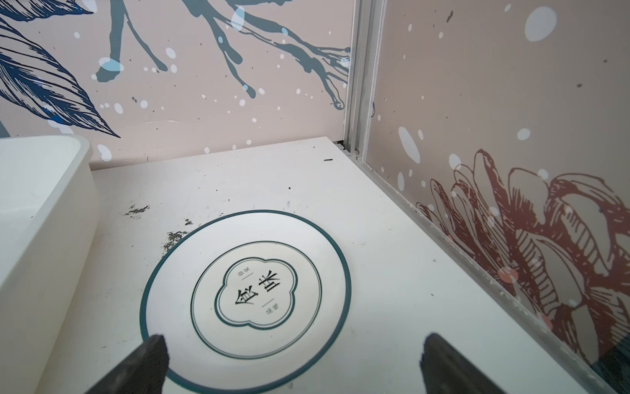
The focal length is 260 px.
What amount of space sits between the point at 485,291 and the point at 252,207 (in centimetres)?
26.4

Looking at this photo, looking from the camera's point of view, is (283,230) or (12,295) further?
(283,230)

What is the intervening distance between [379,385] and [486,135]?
25.4 cm

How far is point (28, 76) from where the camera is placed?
33.4cm

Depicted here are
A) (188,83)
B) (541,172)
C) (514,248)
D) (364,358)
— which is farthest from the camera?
(188,83)

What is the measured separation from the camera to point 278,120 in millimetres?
491

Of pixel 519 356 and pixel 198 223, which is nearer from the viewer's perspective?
pixel 519 356

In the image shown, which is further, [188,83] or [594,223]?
[188,83]

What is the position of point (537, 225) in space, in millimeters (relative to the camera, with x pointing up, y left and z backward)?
(-26, -210, -264)

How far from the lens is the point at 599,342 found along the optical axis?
0.239 metres

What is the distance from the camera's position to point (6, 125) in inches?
13.68

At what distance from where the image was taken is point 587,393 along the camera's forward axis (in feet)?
0.621

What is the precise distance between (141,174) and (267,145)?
218 millimetres

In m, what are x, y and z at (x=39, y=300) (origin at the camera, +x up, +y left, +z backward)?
(-0.064, 0.183, -0.156)

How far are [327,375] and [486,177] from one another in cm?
25.5

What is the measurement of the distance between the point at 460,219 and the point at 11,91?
641 mm

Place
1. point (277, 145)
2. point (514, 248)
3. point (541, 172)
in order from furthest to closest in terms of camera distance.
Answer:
1. point (277, 145)
2. point (514, 248)
3. point (541, 172)

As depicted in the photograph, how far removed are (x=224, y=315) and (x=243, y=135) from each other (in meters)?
0.339

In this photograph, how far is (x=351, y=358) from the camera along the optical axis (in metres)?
0.196

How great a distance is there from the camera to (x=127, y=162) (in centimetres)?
42.5

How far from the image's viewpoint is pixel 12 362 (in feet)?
0.434

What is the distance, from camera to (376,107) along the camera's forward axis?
0.479 meters

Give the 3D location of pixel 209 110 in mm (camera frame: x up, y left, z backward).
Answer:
(142, 187, -441)
